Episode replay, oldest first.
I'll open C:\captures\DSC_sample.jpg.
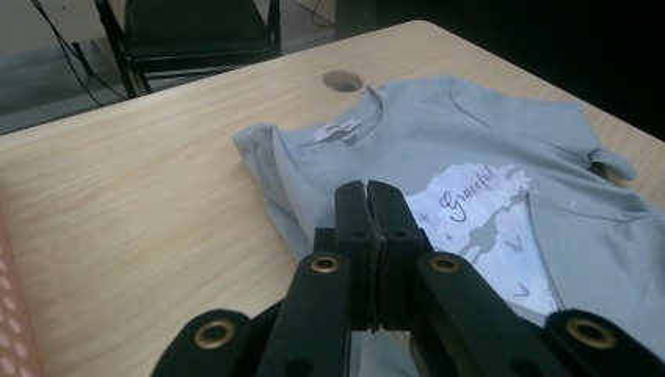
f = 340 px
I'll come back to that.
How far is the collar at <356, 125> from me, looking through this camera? approx. 13.5 inches
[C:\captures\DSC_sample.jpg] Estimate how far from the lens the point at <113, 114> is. approx. 13.1 inches
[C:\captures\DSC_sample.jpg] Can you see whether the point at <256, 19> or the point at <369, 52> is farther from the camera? the point at <256, 19>
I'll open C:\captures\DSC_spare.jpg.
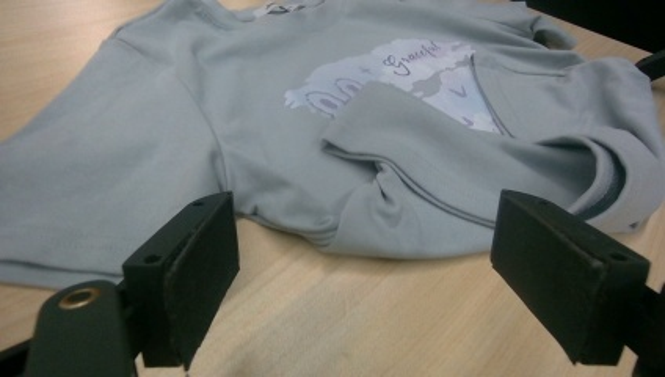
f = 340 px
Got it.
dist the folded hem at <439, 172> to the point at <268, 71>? approx. 5.7 inches
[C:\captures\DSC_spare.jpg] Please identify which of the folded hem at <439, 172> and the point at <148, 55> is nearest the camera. the folded hem at <439, 172>
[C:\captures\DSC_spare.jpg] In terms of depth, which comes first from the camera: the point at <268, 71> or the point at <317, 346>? the point at <317, 346>
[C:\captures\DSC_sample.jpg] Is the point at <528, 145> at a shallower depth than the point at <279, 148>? nope
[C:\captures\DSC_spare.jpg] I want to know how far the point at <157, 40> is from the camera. approx. 9.7 inches
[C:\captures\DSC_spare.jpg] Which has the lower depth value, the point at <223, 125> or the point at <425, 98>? the point at <223, 125>
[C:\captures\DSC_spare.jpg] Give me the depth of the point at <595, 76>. approx. 10.6 inches
